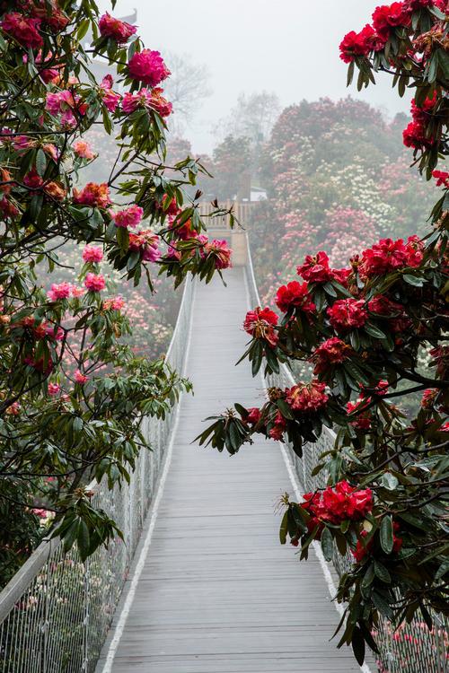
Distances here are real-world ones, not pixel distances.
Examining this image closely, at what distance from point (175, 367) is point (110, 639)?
244 inches

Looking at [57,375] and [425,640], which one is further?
[57,375]

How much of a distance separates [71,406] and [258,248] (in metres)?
17.4

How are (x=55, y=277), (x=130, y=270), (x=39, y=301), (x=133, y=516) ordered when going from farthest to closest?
(x=55, y=277) → (x=133, y=516) → (x=39, y=301) → (x=130, y=270)

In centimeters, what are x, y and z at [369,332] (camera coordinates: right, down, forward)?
(41, -1, 210)

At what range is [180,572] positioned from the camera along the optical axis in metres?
5.38

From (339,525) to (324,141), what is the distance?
68.1ft

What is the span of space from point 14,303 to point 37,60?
3474 millimetres

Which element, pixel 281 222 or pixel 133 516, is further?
pixel 281 222

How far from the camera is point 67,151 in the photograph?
8.87 ft

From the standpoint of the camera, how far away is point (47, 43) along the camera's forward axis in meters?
2.73

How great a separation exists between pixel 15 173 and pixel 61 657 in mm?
2107

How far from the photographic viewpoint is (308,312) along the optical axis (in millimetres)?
2264

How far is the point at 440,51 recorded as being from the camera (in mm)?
2096

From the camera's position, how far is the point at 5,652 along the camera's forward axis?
8.13 ft

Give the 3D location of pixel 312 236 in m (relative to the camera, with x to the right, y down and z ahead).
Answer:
(2.08, -2.36, 17.56)

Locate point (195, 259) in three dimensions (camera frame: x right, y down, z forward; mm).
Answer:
(-106, -280, 2719)

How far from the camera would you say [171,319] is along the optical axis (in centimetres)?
1694

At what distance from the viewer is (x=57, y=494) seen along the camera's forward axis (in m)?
3.78

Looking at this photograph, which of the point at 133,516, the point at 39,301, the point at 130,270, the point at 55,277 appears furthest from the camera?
the point at 55,277

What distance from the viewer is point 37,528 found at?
4.46 meters

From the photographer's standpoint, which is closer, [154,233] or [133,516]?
[154,233]

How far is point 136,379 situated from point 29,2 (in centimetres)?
218
